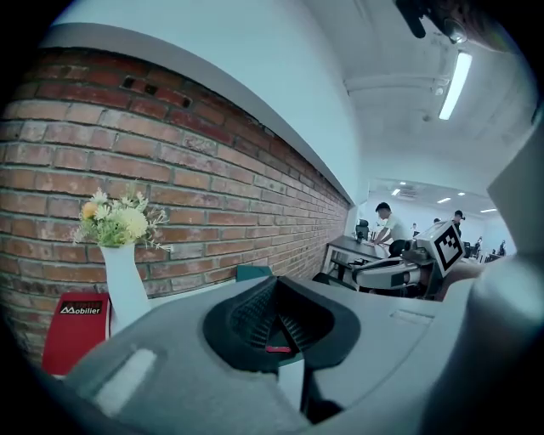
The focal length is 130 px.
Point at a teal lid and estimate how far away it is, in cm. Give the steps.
Position in the image: (253, 273)
Endpoints: (235, 273), (272, 273)
Apparent span = 272 - 235 = 37 px
Real span ~ 15.4 cm
Distance from the camera = focal length * real span / apparent span = 130 * 15.4 / 37 = 54.1 cm
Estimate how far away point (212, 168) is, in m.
0.40
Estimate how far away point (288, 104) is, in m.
0.41
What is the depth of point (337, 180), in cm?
106.4
